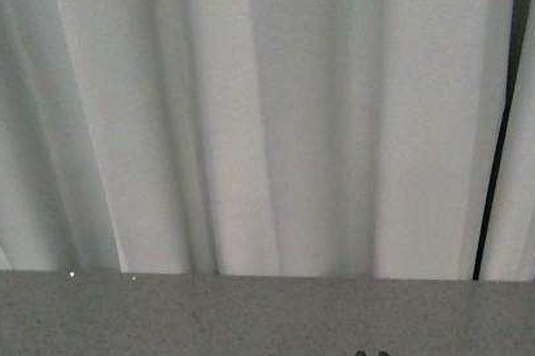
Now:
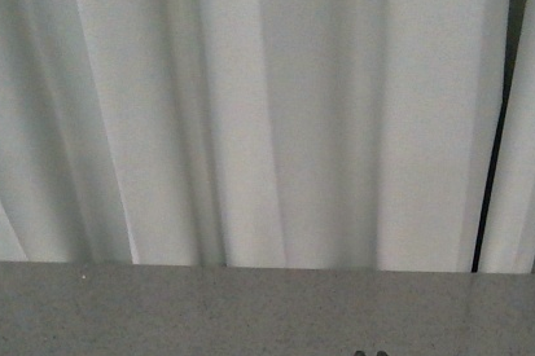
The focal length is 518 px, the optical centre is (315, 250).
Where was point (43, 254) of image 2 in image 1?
[27, 262]
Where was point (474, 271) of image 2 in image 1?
[476, 279]
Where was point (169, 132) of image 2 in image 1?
[156, 136]
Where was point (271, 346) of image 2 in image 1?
out of view
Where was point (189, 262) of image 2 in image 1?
[180, 270]
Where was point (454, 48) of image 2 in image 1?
[455, 48]
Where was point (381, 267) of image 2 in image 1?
[379, 275]
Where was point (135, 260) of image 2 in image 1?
[123, 269]
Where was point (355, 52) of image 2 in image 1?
[352, 52]
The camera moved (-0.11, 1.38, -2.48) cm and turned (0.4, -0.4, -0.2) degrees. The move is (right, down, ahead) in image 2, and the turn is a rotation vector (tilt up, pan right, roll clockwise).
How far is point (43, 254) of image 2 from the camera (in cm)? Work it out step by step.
In image 1: (27, 262)
Lens distortion: small
Without the rotation = (27, 262) rotated by (-0.4, 0.4, 0.2) degrees = (32, 265)
Disparity in x = 32 - 43 = -11 px
Pixels from centre = 32 - 315 = -283 px
Depth = (focal length * move right - pixels from centre * move ahead) / disparity = (518 * (-0.11) - (-283) * (-2.48)) / (-11) = (-56.98 - 701.84) / (-11) = -758.82 / (-11) = 69.0 cm
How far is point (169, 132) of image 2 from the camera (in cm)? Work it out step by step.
In image 1: (156, 136)
Lens distortion: small
Without the rotation = (156, 136) rotated by (-0.4, 0.4, 0.2) degrees = (161, 139)
Disparity in x = 161 - 169 = -8 px, too small to triangulate
Depth ≈ 58.6 cm
